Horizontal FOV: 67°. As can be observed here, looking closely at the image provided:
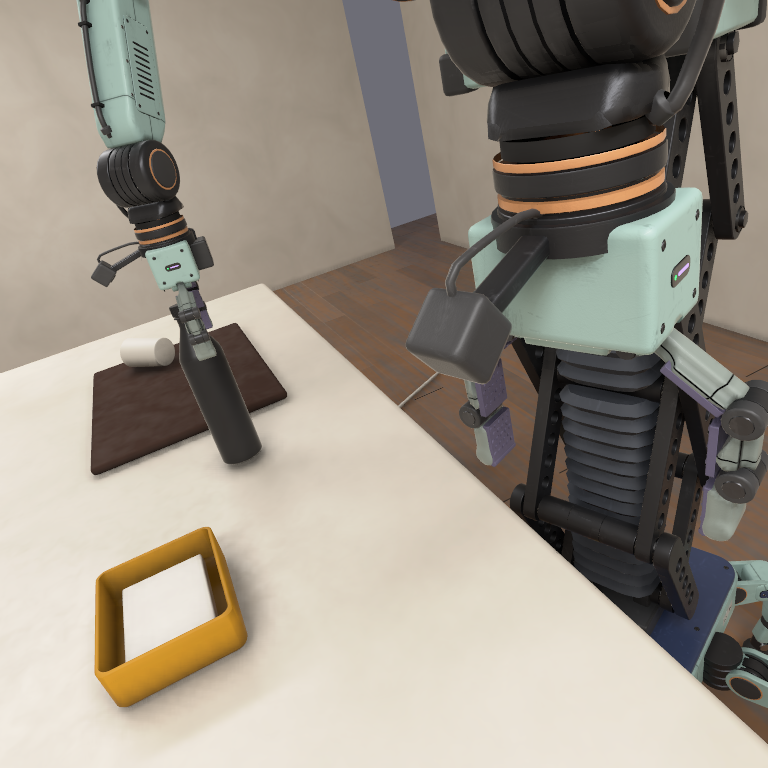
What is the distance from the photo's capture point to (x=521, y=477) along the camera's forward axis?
189.1cm

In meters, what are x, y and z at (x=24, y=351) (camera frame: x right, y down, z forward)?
(-2.302, -0.208, 3.720)

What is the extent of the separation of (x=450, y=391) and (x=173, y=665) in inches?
76.99

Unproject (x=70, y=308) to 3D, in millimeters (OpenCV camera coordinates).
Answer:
(-2018, -486, 3739)

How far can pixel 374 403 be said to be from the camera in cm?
100.4

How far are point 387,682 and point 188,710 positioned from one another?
199 millimetres

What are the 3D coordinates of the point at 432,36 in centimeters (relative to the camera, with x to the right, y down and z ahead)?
(29.3, -210.1, 351.3)

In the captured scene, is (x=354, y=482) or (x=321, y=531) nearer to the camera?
(x=321, y=531)

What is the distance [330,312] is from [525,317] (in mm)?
3403

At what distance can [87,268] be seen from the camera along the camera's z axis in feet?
12.127

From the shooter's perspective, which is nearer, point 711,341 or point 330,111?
point 711,341

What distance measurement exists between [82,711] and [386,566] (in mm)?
343

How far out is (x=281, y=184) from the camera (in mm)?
3997

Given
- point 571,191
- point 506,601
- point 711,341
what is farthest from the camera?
point 711,341

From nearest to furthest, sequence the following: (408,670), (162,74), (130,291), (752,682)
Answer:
(408,670), (752,682), (162,74), (130,291)

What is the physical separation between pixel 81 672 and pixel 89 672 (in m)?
0.010

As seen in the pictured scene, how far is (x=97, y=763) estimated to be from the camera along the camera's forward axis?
1.771ft

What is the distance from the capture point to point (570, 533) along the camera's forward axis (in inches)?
43.44

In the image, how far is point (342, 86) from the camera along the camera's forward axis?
12.892 feet

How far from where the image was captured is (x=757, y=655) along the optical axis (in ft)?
3.196

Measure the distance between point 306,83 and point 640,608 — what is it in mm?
3802

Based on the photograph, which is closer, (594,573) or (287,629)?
(287,629)

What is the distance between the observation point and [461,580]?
2.073ft
